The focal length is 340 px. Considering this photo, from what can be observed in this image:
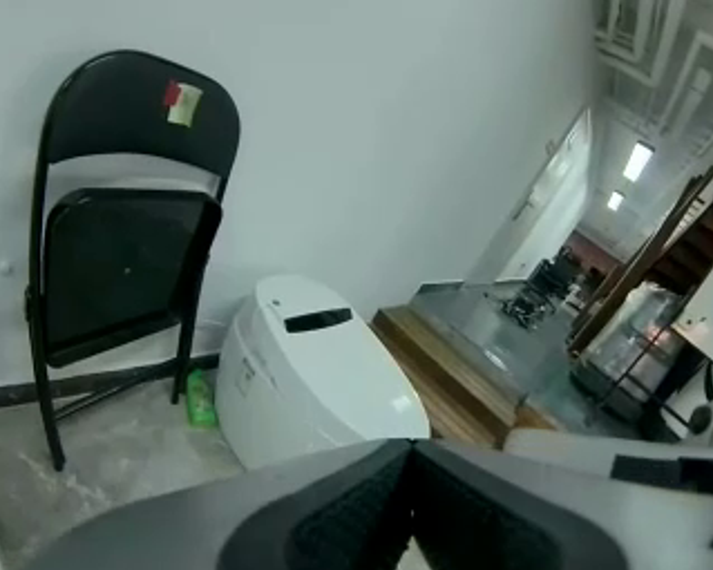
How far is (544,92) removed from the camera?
177.4 centimetres

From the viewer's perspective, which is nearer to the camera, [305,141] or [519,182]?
[305,141]

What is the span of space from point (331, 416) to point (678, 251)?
3.600 meters

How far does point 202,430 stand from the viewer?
1.098 m

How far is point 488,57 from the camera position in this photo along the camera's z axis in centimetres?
122.8

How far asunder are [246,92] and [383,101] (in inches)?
19.48

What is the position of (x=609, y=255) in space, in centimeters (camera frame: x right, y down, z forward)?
(435.3, -48.8, 483.4)

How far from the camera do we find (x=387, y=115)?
1.116 metres

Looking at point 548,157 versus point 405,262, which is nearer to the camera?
point 405,262

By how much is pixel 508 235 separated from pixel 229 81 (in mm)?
3091

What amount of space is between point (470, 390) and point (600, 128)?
368.9cm

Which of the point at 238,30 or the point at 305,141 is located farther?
the point at 305,141

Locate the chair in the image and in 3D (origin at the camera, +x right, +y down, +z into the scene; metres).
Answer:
[124,255], at (-0.529, -0.062, 0.705)

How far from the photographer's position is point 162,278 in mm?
870

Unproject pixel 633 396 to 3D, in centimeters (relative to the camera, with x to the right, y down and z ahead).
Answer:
(221.9, 95.1, 212.2)

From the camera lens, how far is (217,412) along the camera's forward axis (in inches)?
44.53

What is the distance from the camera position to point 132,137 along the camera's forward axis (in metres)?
0.573

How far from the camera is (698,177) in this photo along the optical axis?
2.326 metres
